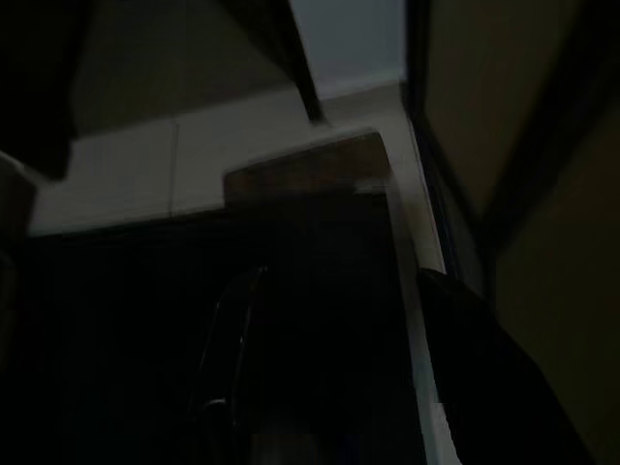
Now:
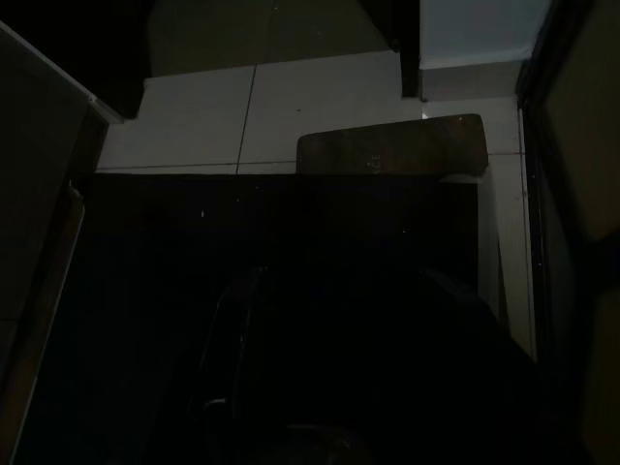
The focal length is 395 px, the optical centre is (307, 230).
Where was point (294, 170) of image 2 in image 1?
[222, 205]
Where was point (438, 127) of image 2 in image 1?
[345, 148]
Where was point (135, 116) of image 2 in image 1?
[64, 177]
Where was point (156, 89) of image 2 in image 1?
[83, 150]
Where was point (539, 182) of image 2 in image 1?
[435, 180]
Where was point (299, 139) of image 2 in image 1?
[225, 175]
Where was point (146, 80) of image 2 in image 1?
[72, 143]
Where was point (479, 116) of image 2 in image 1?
[377, 133]
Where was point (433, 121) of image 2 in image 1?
[340, 143]
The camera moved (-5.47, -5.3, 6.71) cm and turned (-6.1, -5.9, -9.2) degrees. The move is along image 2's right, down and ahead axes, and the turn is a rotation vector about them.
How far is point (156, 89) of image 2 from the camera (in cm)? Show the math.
Match in image 1: (83, 150)
Lens distortion: small
With the camera's turn undone = (83, 150) rotated by (6.1, 5.9, 9.2) degrees = (146, 79)
Parallax in x = 146 - 156 = -10 px
Pixels from centre = 146 - 307 = -161 px
Depth = (focal length * move right - pixels from centre * move ahead) / parallax = (395 * (-5.47) - (-161) * 6.71) / (-10) = (-2160.65 - (-1080.31)) / (-10) = -1080.34 / (-10) = 108.0 cm
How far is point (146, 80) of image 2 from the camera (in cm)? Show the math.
Match in image 1: (72, 143)
Lens distortion: small
With the camera's turn undone = (72, 143) rotated by (6.1, 5.9, 9.2) degrees = (137, 71)
Parallax in x = 137 - 146 = -9 px, too small to triangulate
Depth: about 112.4 cm
